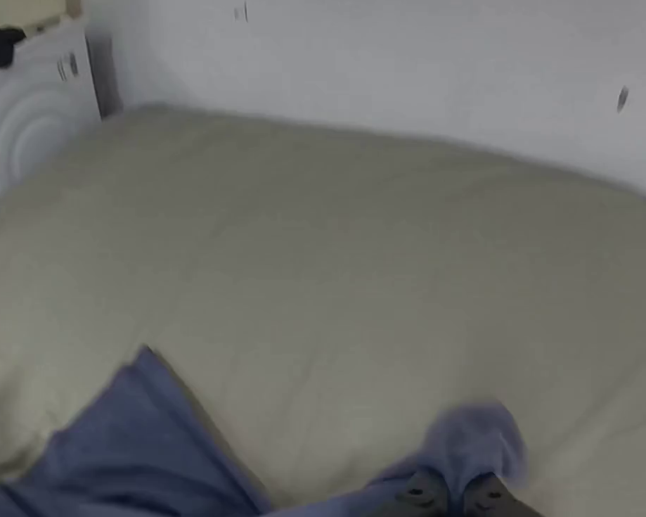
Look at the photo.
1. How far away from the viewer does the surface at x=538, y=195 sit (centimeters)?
72.2
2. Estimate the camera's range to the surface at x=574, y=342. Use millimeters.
423
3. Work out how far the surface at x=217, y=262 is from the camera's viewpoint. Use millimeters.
607
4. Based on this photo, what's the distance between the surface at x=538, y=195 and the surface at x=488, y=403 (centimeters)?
52.0
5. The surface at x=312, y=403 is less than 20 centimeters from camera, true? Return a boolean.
False
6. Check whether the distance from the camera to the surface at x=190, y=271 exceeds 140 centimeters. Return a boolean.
False
